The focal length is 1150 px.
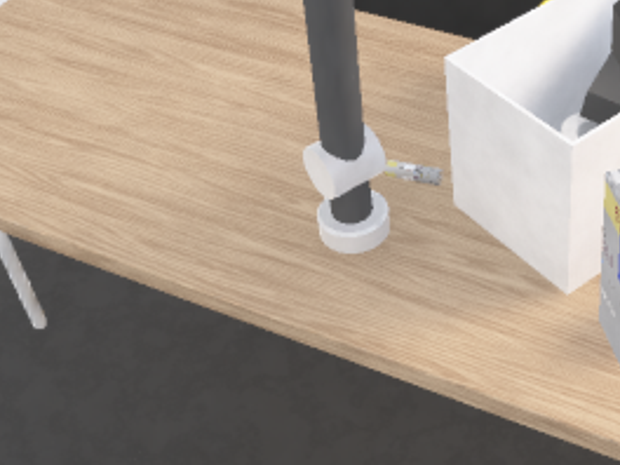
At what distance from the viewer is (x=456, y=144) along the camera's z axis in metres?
1.311

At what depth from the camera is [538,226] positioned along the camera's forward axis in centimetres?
124.3

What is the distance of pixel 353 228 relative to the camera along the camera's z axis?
133.4 centimetres

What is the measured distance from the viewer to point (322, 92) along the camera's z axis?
1203 mm

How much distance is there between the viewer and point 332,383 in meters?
2.197

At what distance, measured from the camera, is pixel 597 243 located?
1.241m

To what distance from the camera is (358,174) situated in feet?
4.204

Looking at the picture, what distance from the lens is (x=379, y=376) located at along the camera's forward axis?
7.192ft
